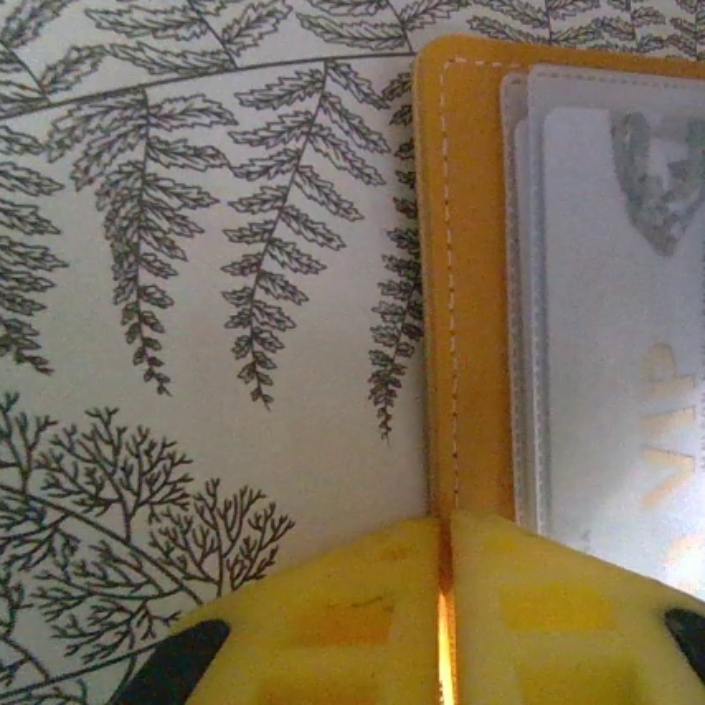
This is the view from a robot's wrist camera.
How much approach distance remains between the fingertips and the orange cover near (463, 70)? Tell me briefly.
21 millimetres forward.
How much approach distance remains between the fingertips and the white VIP credit card? Tell me briefly.
13 millimetres forward.
to point at the orange cover how must the gripper move in left right and up down
Tell me briefly.
Slide 2 millimetres right and 63 millimetres up.
